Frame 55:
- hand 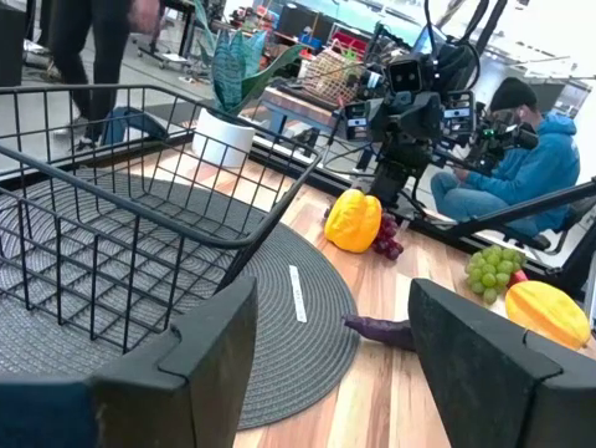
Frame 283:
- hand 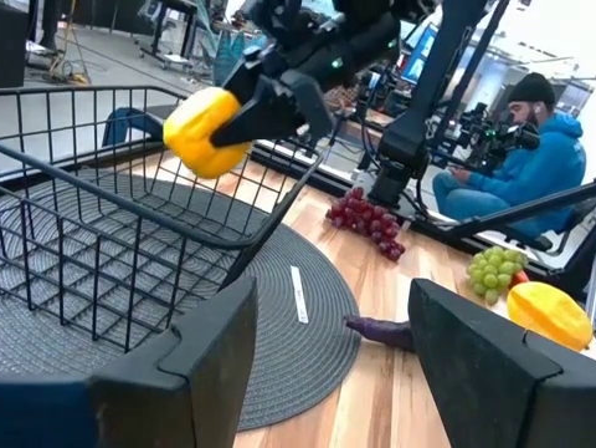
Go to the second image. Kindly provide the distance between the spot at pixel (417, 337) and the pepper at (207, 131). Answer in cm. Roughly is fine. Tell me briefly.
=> ~26 cm
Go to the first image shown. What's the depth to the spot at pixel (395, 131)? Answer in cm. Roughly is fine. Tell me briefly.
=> 67 cm, roughly.
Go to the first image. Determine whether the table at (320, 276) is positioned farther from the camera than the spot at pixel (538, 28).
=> No
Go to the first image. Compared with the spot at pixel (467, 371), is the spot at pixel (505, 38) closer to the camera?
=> No
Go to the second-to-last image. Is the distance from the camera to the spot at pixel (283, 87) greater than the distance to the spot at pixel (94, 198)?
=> Yes
